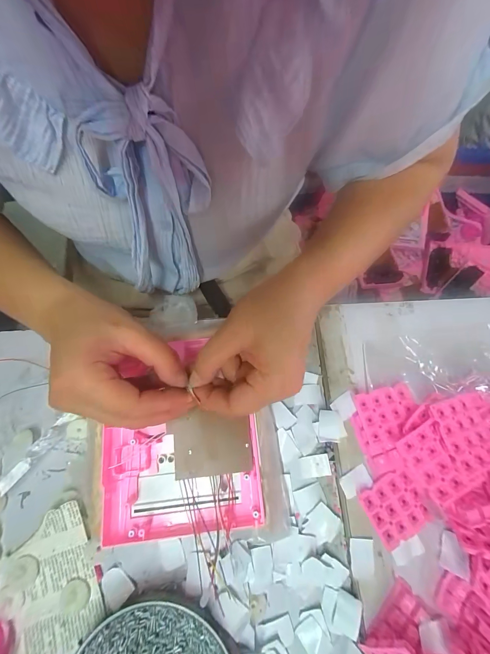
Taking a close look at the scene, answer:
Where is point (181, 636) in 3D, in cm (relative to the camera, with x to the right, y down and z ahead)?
(-5.4, 26.1, 23.0)

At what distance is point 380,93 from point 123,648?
1.536ft

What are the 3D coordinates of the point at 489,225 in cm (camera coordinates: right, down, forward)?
(75.6, -31.3, 84.4)

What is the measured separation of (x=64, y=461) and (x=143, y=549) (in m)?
0.114

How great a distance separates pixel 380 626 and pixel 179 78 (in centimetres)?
42.8

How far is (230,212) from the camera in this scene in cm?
23.7

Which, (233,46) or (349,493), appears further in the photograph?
(349,493)

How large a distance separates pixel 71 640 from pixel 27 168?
0.381 metres

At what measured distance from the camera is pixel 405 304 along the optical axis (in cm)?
31.7

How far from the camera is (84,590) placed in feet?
0.776

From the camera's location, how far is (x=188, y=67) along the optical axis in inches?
6.21

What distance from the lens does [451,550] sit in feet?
0.794

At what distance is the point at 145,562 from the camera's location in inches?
9.82

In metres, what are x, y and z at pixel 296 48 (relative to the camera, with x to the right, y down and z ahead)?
(0.028, -0.153, 0.150)

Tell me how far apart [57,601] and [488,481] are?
38.4cm

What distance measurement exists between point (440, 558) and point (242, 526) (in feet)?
0.587

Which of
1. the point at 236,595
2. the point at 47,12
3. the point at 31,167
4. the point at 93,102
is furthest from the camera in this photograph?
the point at 236,595

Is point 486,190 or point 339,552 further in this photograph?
point 486,190

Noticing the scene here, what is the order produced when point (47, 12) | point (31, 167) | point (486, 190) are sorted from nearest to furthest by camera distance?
point (47, 12) → point (31, 167) → point (486, 190)

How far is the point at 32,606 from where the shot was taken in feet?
0.769

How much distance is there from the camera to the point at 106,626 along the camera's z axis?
0.727ft

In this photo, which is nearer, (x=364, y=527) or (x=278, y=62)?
(x=278, y=62)

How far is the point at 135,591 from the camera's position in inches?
9.42
